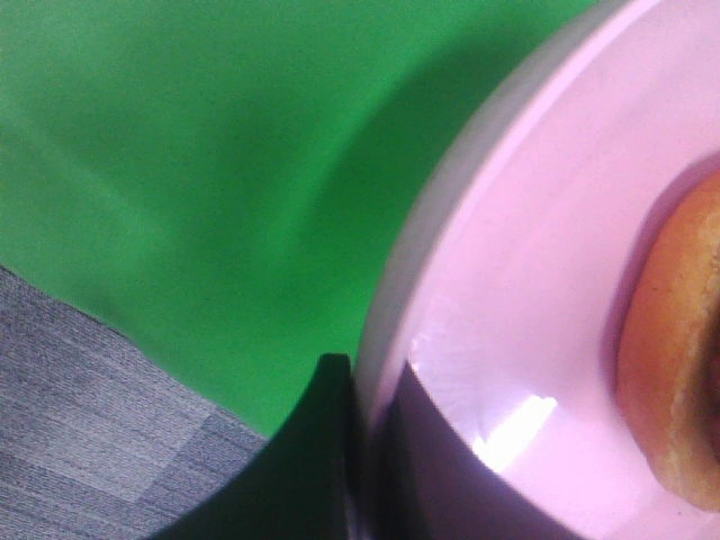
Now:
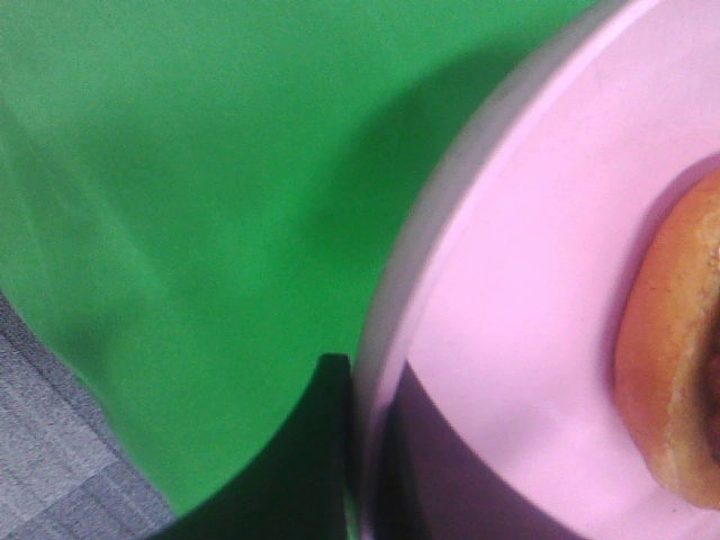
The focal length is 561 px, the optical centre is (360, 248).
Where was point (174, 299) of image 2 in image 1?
[148, 217]
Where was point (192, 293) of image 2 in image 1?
[164, 205]
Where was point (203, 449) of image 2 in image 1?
[238, 356]
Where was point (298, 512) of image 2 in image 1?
on the gripper
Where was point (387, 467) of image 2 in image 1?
on the gripper
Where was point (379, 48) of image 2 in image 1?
out of view
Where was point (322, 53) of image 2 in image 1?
out of view
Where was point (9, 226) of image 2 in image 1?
out of view
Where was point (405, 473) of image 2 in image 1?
on the gripper
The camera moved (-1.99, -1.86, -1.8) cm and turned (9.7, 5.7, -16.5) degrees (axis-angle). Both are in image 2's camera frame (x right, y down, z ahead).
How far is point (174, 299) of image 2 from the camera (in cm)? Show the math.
Same point in image 1: (148, 217)
Lens distortion: small
Without the rotation = (148, 217) rotated by (-9.7, -5.7, 16.5) degrees = (88, 242)
Disparity in x = 88 − 174 = -86 px
Pixels from centre = 88 − 360 = -272 px
Depth = (focal length × move right − pixels from centre × move ahead) / disparity = (561 × (-1.99) − (-272) × (-1.8)) / (-86) = (-1116.39 − 489.6) / (-86) = -1605.99 / (-86) = 18.7 cm
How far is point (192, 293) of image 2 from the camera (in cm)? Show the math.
Same point in image 1: (164, 205)
Lens distortion: small
Without the rotation = (164, 205) rotated by (-9.7, -5.7, 16.5) degrees = (109, 235)
Disparity in x = 109 − 192 = -83 px
Pixels from centre = 109 − 360 = -251 px
Depth = (focal length × move right − pixels from centre × move ahead) / disparity = (561 × (-1.99) − (-251) × (-1.8)) / (-83) = (-1116.39 − 451.8) / (-83) = -1568.19 / (-83) = 18.9 cm
